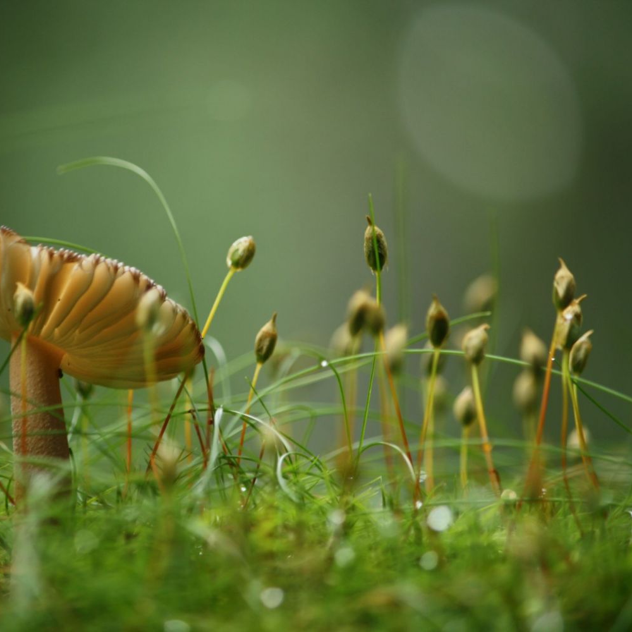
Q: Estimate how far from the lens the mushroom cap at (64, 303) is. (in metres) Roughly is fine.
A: approximately 0.14m
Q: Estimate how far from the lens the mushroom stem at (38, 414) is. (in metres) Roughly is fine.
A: approximately 0.15m
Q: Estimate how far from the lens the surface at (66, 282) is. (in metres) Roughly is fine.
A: approximately 0.14m
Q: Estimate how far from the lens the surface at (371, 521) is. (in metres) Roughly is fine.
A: approximately 0.14m
